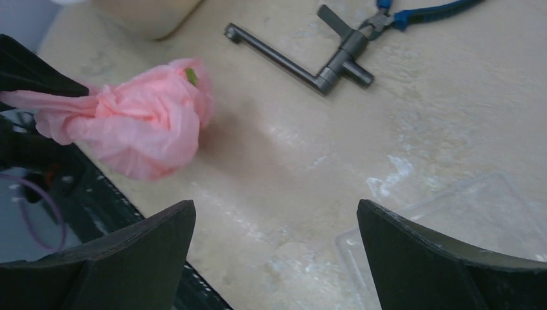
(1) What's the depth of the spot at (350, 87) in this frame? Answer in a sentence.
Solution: The depth of the spot at (350, 87) is 371 millimetres.
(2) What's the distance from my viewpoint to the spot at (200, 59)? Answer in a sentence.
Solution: Looking through the camera, the spot at (200, 59) is about 461 millimetres away.
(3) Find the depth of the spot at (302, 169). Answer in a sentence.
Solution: The spot at (302, 169) is at a depth of 377 millimetres.
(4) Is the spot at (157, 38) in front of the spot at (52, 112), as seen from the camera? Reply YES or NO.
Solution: NO
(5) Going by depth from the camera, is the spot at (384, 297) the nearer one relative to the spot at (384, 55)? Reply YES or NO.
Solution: YES
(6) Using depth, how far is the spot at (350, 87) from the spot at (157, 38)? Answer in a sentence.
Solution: The Euclidean distance from the spot at (350, 87) to the spot at (157, 38) measures 348 millimetres.
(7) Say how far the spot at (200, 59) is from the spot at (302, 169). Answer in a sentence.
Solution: The estimated distance from the spot at (302, 169) to the spot at (200, 59) is 254 millimetres.
